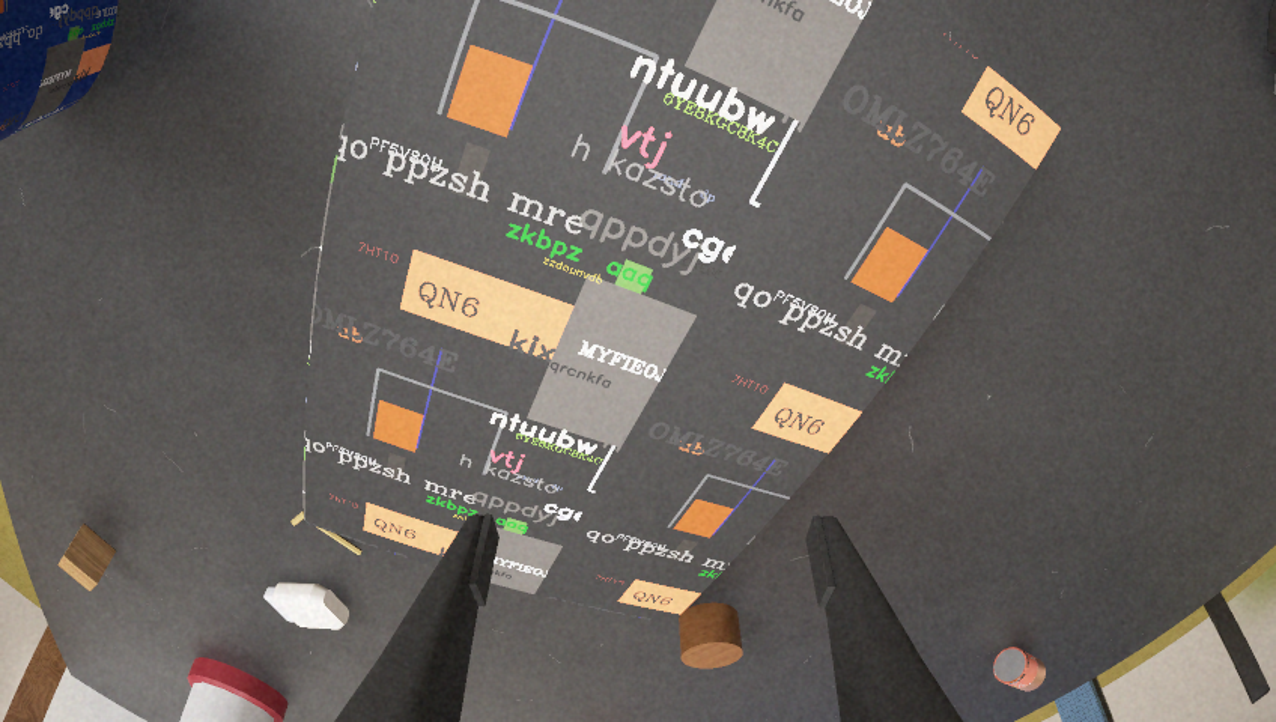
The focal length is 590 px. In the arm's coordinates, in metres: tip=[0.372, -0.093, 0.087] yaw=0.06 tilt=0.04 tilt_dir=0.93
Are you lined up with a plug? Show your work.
Plug: pixel (307, 605)
Where the gripper would land: (648, 383)
Offset right in the image ≈ -0.169 m
Offset up in the image ≈ -0.140 m
Image right, in the arm's axes = (cos(yaw), sin(yaw)) = (cos(0.06), sin(0.06)) = (0.998, 0.060)
Image up, in the arm's axes = (-sin(yaw), cos(yaw)) = (-0.060, 0.998)
Move = offset right × image right + offset up × image up = -0.169 × (0.998, 0.060) + (-0.140) × (-0.060, 0.998) = (-0.160, -0.150) m
Goal = tip + move = (0.372, -0.093) + (-0.160, -0.150) = (0.212, -0.243) m
Distance to move = √((-0.160)² + (-0.150)²) = 0.219 m
Lined up (within 0.02 m)? 0.219 ≥ 0.02, so no
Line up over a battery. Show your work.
Battery: pixel (1019, 668)
Where the gripper would land: (648, 383)
Offset right in the image ≈ 0.248 m
Offset up in the image ≈ -0.248 m
Image right, in the arm's axes = (cos(yaw), sin(yaw)) = (cos(0.06), sin(0.06)) = (0.998, 0.060)
Image up, in the arm's axes = (-sin(yaw), cos(yaw)) = (-0.060, 0.998)
Move = offset right × image right + offset up × image up = 0.248 × (0.998, 0.060) + (-0.248) × (-0.060, 0.998) = (0.262, -0.233) m
Goal = tip + move = (0.372, -0.093) + (0.262, -0.233) = (0.634, -0.326) m
Distance to move = √(0.262² + (-0.233)²) = 0.351 m
Lined up before moving (within 0.02 m)? 0.351 ≥ 0.02, so no
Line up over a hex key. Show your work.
Hex key: pixel (340, 540)
Where the gripper would land: (648, 383)
Offset right in the image ≈ -0.134 m
Offset up in the image ≈ -0.095 m
Image right, in the arm's axes = (cos(yaw), sin(yaw)) = (cos(0.06), sin(0.06)) = (0.998, 0.060)
Image up, in the arm's axes = (-sin(yaw), cos(yaw)) = (-0.060, 0.998)
Move = offset right × image right + offset up × image up = -0.134 × (0.998, 0.060) + (-0.095) × (-0.060, 0.998) = (-0.128, -0.103) m
Goal = tip + move = (0.372, -0.093) + (-0.128, -0.103) = (0.244, -0.196) m
Distance to move = √((-0.128)² + (-0.103)²) = 0.164 m
Lined up before moving (within 0.02 m)? 0.164 ≥ 0.02, so no
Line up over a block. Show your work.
Block: pixel (88, 557)
Where the gripper would land: (648, 383)
Offset right in the image ≈ -0.343 m
Offset up in the image ≈ -0.133 m
Image right, in the arm's axes = (cos(yaw), sin(yaw)) = (cos(0.06), sin(0.06)) = (0.998, 0.060)
Image up, in the arm's axes = (-sin(yaw), cos(yaw)) = (-0.060, 0.998)
Move = offset right × image right + offset up × image up = -0.343 × (0.998, 0.060) + (-0.133) × (-0.060, 0.998) = (-0.334, -0.153) m
Goal = tip + move = (0.372, -0.093) + (-0.334, -0.153) = (0.038, -0.246) m
Distance to move = √((-0.334)² + (-0.153)²) = 0.367 m
Lined up before moving (within 0.02 m)? 0.367 ≥ 0.02, so no
